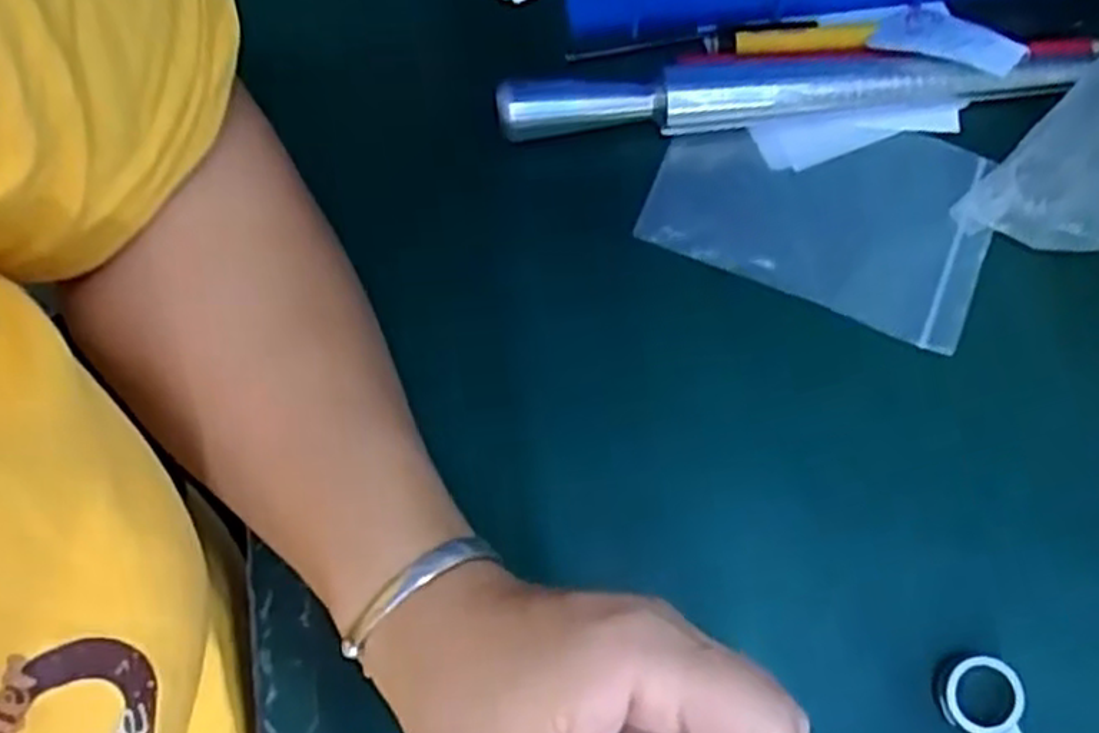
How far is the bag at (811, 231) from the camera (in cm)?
34.5
